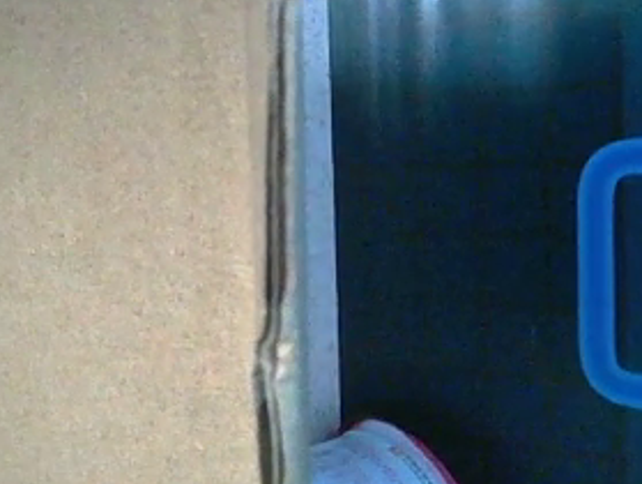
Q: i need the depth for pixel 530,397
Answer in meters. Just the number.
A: 0.480
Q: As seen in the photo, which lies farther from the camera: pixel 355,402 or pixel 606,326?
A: pixel 355,402
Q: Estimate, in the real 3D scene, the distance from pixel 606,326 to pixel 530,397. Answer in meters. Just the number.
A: 0.056
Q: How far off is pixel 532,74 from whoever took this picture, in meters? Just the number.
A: 0.465
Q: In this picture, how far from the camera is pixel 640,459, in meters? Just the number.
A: 0.454
